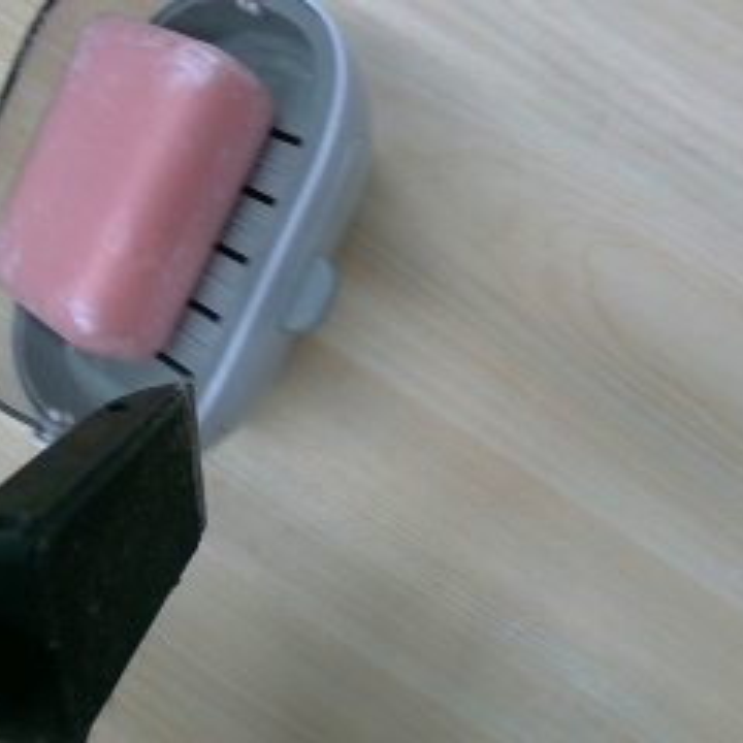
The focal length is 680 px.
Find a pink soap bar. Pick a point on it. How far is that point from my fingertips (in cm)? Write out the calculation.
Where the fingertips would meet: pixel (485, 410), depth ≈ 11.2 cm
Pink soap bar: pixel (153, 131), depth ≈ 15.9 cm
Forward = object depth - fingertip depth = 15.9 - 11.2 = 4.7 cm
Right of the fingertips ≈ -7.5 cm
Down from the fingertips ≈ -6.3 cm
Distance = √(forward² + right² + down²) = √(4.7² + (-7.5)² + (-6.3)²) = 10.9 cm
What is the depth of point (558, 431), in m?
0.216
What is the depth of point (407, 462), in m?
0.219
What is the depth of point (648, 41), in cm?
20.8
